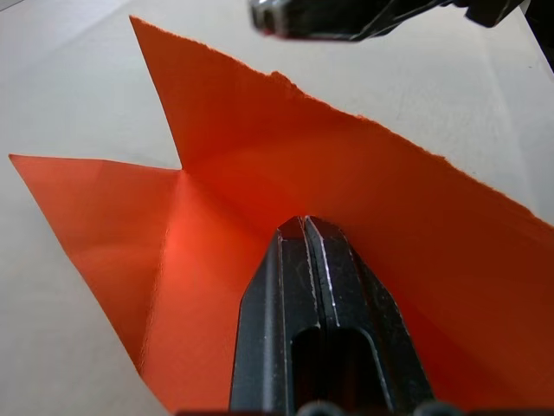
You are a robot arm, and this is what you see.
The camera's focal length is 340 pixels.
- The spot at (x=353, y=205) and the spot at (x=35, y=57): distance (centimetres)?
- Just about 22.5 centimetres.
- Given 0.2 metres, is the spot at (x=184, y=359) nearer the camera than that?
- Yep
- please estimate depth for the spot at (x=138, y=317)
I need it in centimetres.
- The camera is 9.9 centimetres from the spot at (x=138, y=317).
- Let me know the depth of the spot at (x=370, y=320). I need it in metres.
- Approximately 0.059 metres.
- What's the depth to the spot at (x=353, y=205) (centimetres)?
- I'd say 8.7 centimetres.
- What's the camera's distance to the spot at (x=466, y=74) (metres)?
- It's 0.249 metres away.
